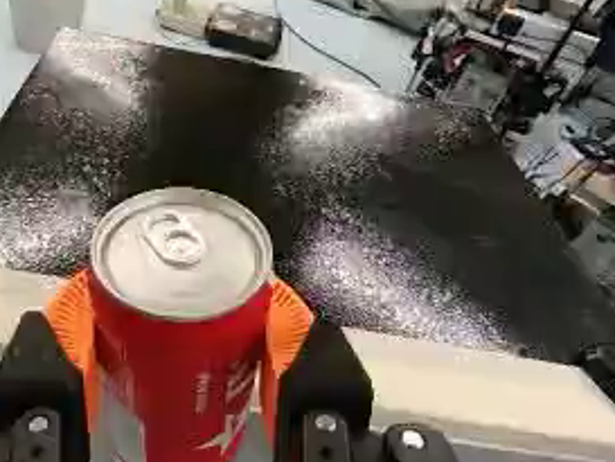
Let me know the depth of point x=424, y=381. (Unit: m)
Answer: 0.335 meters.
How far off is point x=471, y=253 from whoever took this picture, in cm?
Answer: 44.6 centimeters.
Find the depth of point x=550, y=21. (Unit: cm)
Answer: 222.9 centimeters.
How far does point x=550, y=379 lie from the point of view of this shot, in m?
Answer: 0.369 meters.
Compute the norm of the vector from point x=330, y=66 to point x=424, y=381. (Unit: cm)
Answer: 245.6 centimeters.
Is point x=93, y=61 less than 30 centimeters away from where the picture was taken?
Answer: No.
